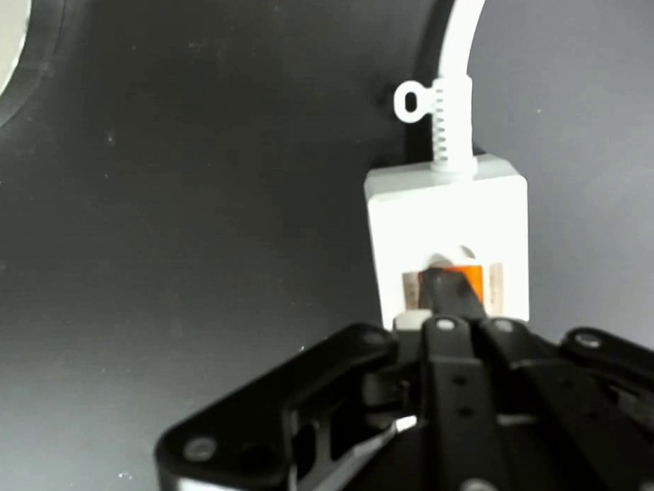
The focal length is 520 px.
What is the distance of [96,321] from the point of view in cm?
22.2

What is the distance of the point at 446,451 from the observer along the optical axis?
0.248 feet

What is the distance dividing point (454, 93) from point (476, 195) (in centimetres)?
3.4

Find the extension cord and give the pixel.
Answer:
[445, 223]

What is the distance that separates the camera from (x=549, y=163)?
7.41 inches

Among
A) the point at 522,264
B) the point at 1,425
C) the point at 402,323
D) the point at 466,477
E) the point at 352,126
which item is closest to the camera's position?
the point at 466,477

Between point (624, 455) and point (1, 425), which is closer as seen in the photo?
point (624, 455)

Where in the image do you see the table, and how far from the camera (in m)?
(218, 238), 0.206 m

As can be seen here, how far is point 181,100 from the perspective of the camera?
0.19 metres

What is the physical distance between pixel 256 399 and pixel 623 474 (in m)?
0.06

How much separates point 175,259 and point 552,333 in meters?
0.16

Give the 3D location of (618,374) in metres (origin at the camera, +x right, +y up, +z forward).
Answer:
(0.063, -0.028, 0.108)

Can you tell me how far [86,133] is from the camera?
0.639 feet

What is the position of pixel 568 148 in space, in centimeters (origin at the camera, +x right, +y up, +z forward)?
(8.9, 3.6, 18.6)

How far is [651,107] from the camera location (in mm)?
179

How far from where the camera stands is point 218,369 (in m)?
0.23

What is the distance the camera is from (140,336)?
223mm

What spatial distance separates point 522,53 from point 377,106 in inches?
2.08
